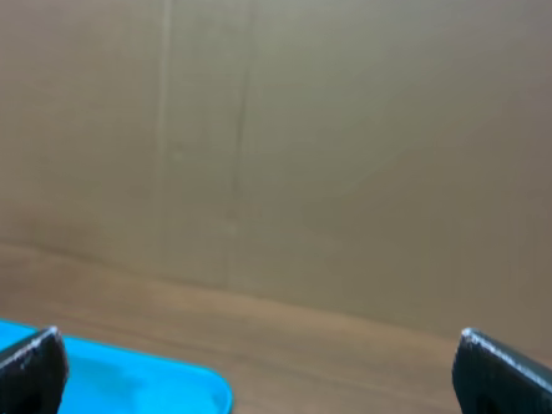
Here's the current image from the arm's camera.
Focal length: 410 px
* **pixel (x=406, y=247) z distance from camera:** 64.9cm
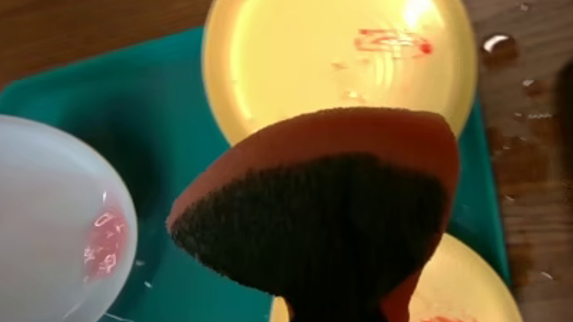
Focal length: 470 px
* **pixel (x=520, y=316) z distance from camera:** 32.2cm
